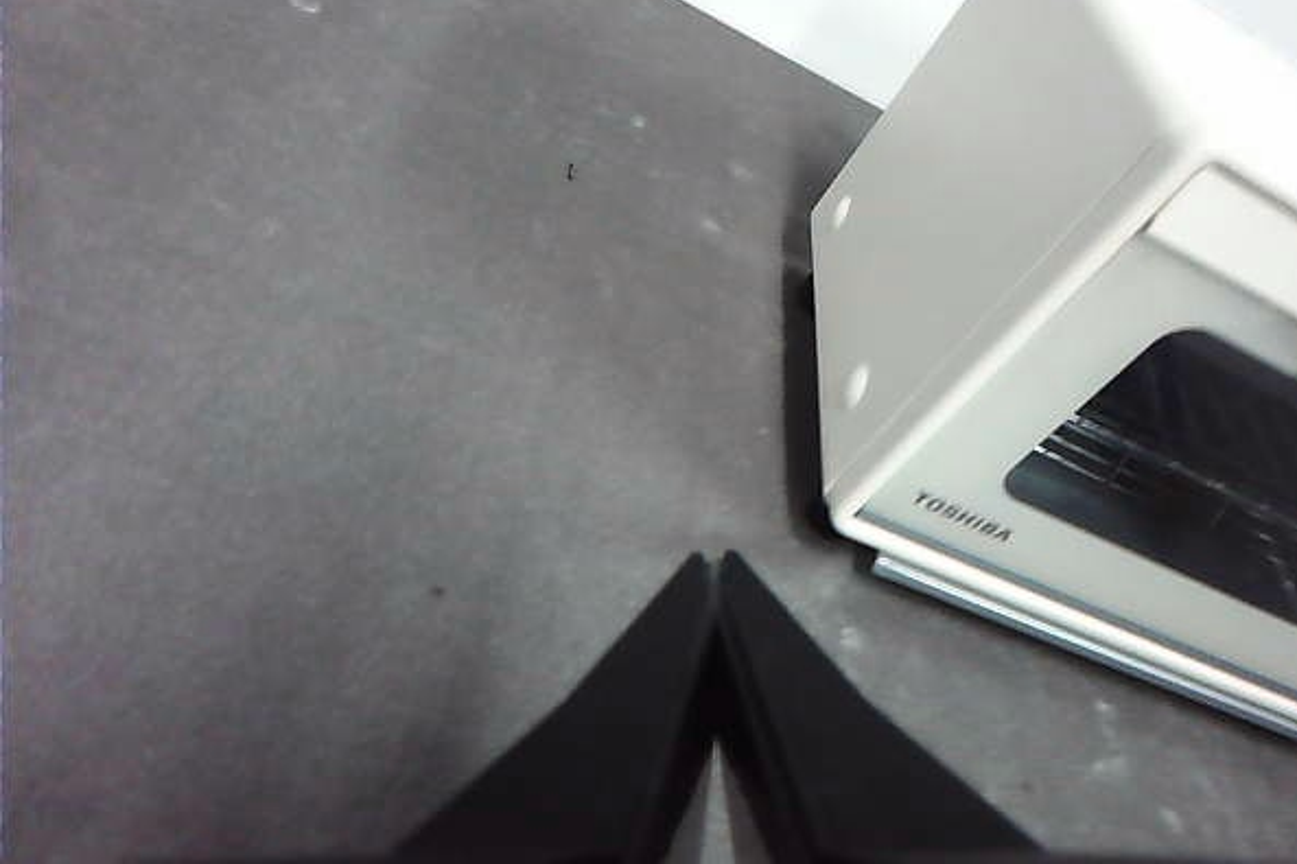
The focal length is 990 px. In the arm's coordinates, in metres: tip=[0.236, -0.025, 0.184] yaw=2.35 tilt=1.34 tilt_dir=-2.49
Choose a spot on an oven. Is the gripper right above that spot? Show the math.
Oven: pixel (1050, 250)
Spot straight below the gripper: below the image
Gap right in the image ≈ 0.111 m
Gap up in the image ≈ 0.172 m
Image right, in the arm's axes = (cos(yaw), sin(yaw)) = (cos(2.35), sin(2.35)) = (-0.703, 0.711)
Image up, in the arm's axes = (-sin(yaw), cos(yaw)) = (-0.711, -0.703)
Move = gap right × image right + gap up × image up = 0.111 × (-0.703, 0.711) + 0.172 × (-0.711, -0.703) = (-0.200, -0.042) m
New position = tip + move = (0.236, -0.025) + (-0.200, -0.042) = (0.036, -0.067) m
Distance to move = √((-0.200)² + (-0.042)²) = 0.204 m
Lined up (within 0.02 m)? 0.204 ≥ 0.02, so no
